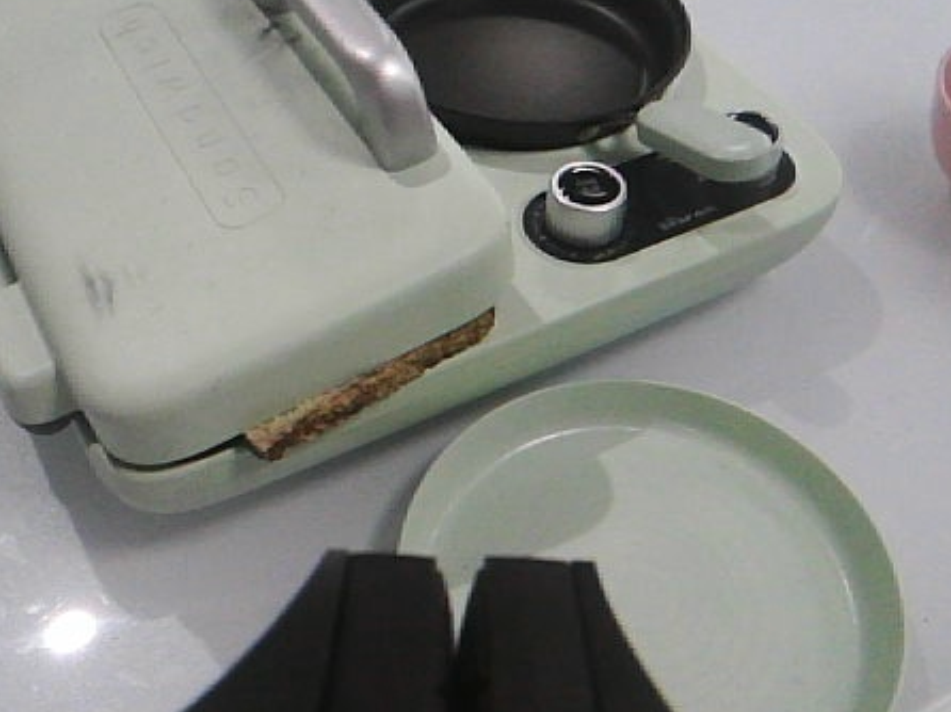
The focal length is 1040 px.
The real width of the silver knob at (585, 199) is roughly 3.1 cm.
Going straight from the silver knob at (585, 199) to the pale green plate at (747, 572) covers 16.2 cm.
